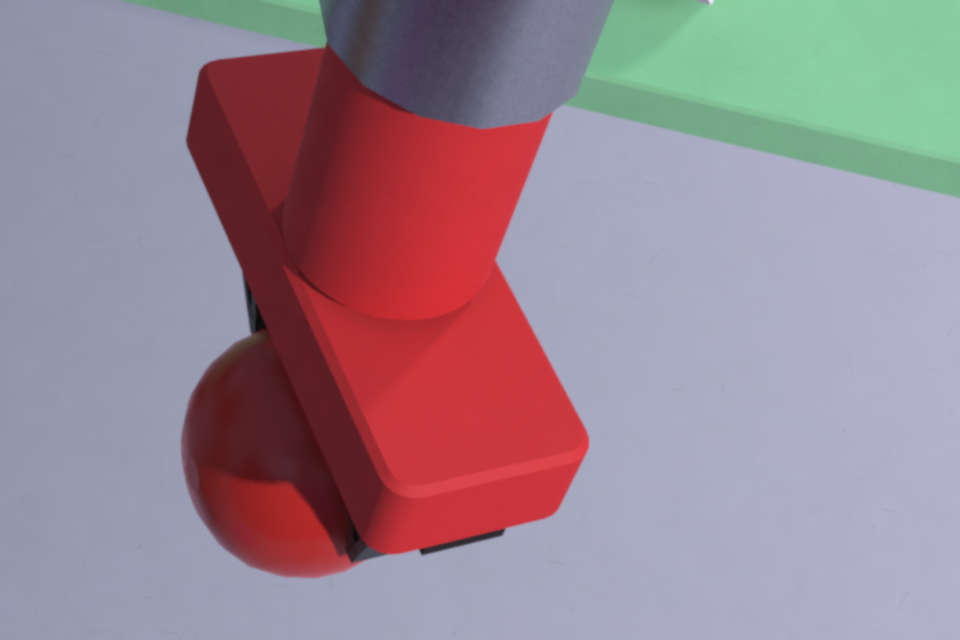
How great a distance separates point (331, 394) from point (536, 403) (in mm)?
47

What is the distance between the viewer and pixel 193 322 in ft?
6.128

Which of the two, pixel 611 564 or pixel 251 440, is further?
pixel 611 564

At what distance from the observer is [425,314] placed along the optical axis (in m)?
0.439

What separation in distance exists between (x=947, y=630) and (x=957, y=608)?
24mm

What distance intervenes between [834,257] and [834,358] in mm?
118

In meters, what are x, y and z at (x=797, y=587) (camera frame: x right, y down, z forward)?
(0.288, 0.243, 1.736)

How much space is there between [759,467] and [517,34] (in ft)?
4.809

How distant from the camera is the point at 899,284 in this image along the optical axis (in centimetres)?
190.7

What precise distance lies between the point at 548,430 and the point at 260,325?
120mm

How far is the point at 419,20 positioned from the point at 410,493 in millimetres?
105

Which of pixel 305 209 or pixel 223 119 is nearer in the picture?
pixel 305 209

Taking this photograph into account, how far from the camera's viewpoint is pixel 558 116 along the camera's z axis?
79.00 inches

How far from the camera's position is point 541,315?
6.168ft

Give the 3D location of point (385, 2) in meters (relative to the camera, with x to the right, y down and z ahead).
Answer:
(-0.018, -0.061, 0.370)

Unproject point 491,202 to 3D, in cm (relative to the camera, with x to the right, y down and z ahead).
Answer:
(0.2, -2.6, 41.6)

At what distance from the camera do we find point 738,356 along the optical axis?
1860 millimetres

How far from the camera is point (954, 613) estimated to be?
1726mm

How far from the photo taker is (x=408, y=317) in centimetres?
43.8

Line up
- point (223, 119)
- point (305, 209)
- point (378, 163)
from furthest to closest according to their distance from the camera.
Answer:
point (223, 119), point (305, 209), point (378, 163)

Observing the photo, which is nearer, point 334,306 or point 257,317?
point 334,306

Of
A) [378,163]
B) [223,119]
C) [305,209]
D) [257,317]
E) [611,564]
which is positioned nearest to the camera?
[378,163]

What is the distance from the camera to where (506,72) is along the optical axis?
376mm
